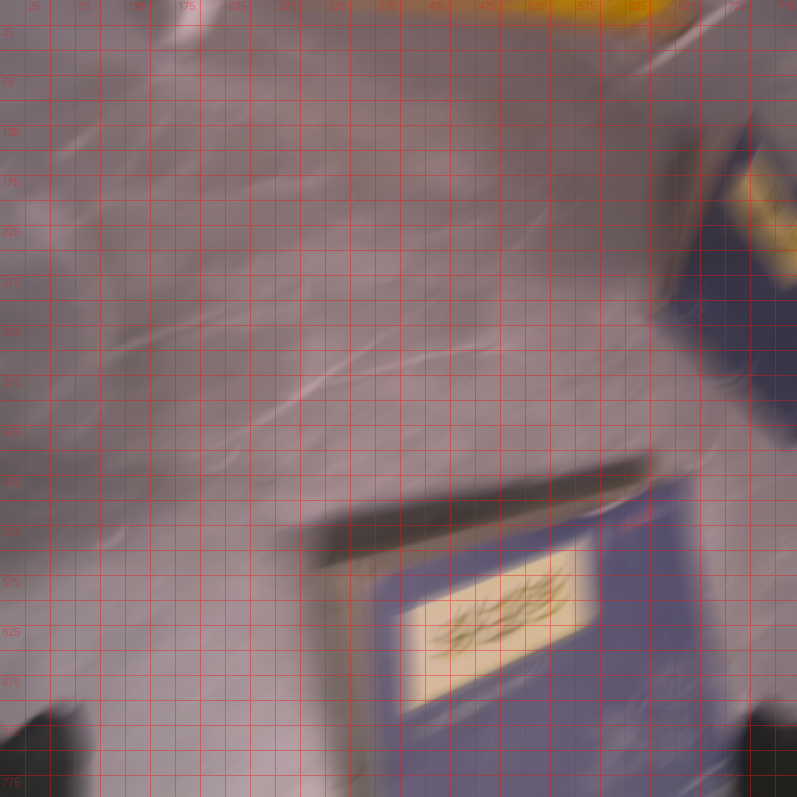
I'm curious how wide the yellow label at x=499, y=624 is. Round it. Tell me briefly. roughly 3 centimeters
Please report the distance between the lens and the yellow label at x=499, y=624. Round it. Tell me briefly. Approximately 24 centimeters.
